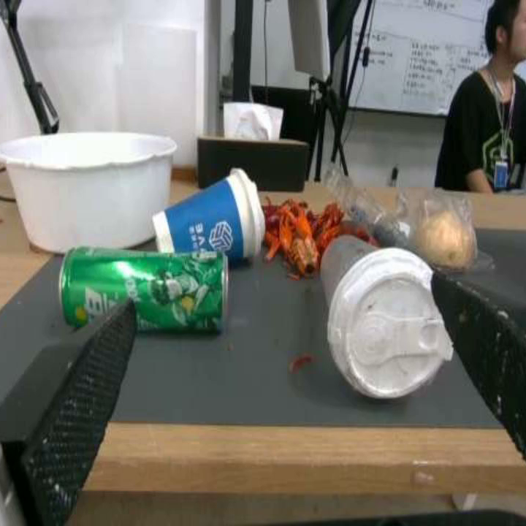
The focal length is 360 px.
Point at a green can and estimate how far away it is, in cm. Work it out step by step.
Position in the image: (177, 291)
Endpoints: (59, 287), (227, 292)
Span in pixels = √((227 − 59)² + (292 − 287)²) = 168 px
Physical span ≈ 14.2 cm
Depth = focal length × physical span ÷ span in pixels = 360 × 14.2 ÷ 168 = 30.4 cm
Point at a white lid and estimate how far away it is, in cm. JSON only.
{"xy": [389, 340], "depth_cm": 25.1}
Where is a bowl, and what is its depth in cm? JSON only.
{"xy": [88, 188], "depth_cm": 40.2}
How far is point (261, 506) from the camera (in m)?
1.096
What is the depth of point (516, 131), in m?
1.809
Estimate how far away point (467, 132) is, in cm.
179.2
